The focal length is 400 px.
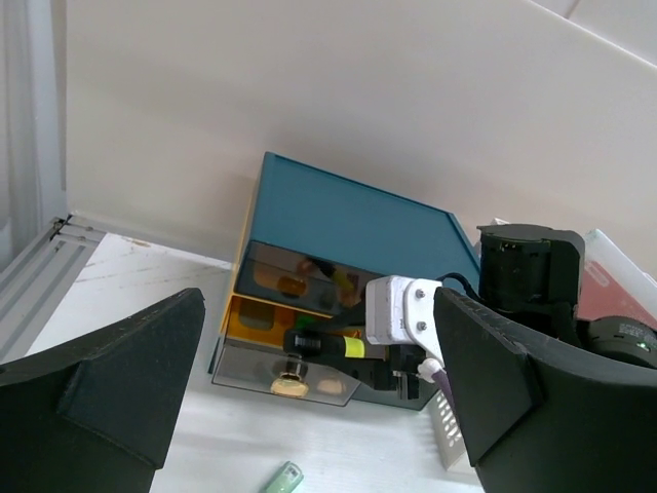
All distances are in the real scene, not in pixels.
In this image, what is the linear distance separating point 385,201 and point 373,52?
8.42 inches

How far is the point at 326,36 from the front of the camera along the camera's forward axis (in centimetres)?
55.7

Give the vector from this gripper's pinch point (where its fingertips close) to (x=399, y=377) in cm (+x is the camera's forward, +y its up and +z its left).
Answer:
(14.1, -7.4, -5.5)

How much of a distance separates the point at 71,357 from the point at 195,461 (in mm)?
429

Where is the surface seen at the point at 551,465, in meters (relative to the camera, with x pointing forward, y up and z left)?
(0.072, -0.038, -0.040)

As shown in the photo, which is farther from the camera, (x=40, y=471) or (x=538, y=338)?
(x=538, y=338)

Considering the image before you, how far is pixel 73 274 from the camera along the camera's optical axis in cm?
58.8

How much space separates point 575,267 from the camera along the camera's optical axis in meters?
0.288

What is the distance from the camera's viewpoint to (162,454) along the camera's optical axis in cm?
11.4

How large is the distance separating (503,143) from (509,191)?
9.7 cm

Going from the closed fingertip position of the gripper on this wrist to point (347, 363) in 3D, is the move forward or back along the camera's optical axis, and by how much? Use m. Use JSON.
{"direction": "forward", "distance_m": 0.188}

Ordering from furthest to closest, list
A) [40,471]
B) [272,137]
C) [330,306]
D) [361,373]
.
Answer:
[272,137], [330,306], [361,373], [40,471]

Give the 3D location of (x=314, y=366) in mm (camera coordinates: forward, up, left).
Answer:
(444, -126, 19)

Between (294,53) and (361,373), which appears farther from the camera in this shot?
(294,53)

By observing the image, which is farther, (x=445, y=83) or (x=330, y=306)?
(x=445, y=83)

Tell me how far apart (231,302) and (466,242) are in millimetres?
352

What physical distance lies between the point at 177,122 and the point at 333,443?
517 mm

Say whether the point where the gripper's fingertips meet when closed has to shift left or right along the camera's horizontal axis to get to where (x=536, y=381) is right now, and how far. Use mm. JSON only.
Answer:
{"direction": "right", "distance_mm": 44}

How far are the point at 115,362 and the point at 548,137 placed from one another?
0.738 metres

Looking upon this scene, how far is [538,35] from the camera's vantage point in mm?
571

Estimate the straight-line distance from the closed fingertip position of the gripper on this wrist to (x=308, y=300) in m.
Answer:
0.317

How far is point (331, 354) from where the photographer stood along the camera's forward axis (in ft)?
1.270

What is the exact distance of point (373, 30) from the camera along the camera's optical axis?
55.6 centimetres

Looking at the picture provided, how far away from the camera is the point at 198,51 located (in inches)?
22.00

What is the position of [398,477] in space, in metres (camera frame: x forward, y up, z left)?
(0.521, -0.293, -0.088)

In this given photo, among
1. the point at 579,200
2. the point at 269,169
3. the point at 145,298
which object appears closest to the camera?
the point at 269,169

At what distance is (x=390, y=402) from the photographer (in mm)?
598
